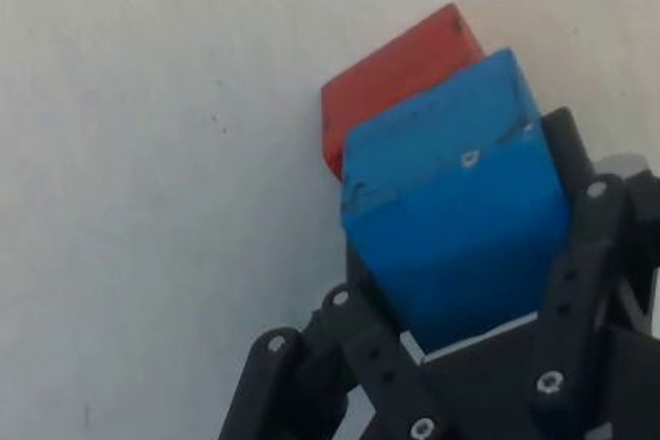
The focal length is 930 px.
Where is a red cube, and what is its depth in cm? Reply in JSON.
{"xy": [396, 77], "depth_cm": 27.1}
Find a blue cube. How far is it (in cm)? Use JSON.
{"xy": [457, 202], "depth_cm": 19.9}
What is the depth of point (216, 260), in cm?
34.1
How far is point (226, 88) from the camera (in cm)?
30.2
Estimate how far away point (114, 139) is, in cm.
31.1
